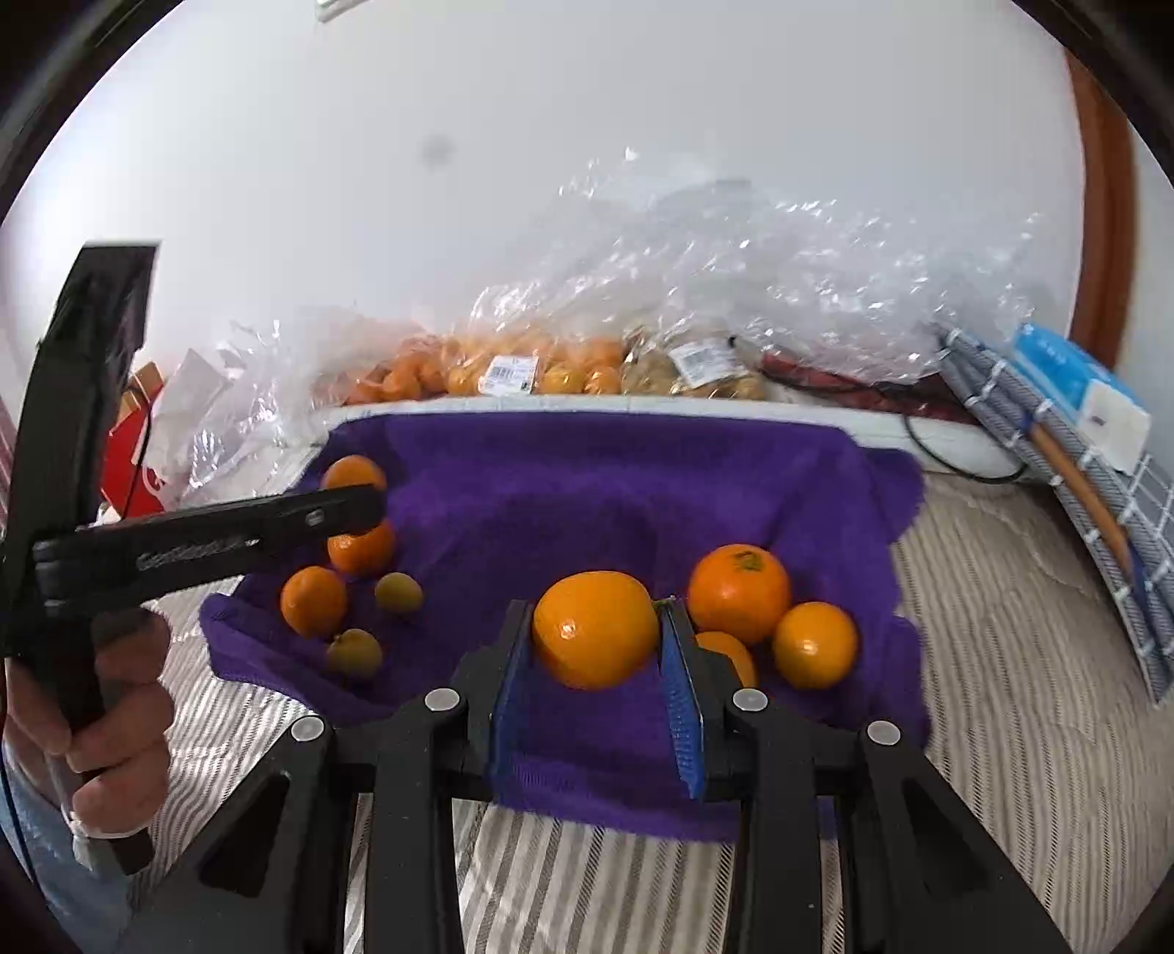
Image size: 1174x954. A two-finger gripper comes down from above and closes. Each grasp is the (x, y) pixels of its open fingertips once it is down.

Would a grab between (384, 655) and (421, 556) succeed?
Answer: No

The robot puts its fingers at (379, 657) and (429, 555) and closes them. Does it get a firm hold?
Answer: No

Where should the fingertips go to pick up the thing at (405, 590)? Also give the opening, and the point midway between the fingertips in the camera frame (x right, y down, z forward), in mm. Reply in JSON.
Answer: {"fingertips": [[389, 628], [419, 579]], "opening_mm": 33, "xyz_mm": [-100, 54, 217]}

